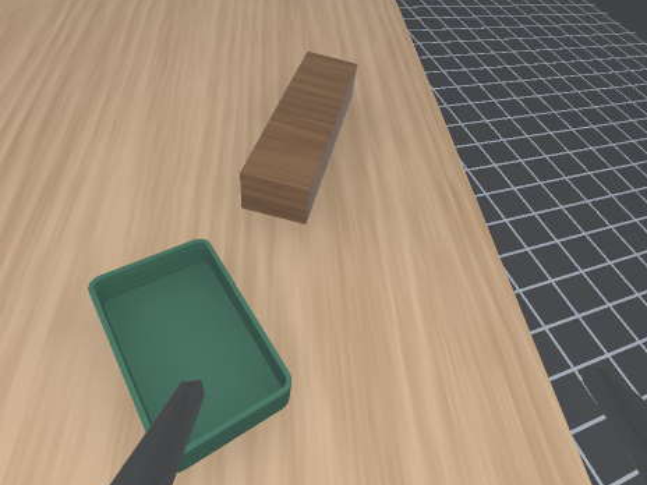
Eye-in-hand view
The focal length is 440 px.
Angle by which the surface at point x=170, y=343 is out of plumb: 90 degrees
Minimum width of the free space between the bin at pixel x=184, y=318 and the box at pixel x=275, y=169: 0.030 metres
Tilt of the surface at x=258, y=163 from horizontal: 0 degrees
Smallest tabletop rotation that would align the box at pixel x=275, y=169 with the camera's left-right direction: 76 degrees
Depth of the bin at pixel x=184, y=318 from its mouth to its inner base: 0.013 metres
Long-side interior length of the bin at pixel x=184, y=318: 0.063 metres
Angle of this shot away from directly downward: 39 degrees
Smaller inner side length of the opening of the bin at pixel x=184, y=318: 0.038 metres
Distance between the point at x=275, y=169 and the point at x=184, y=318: 0.067 metres
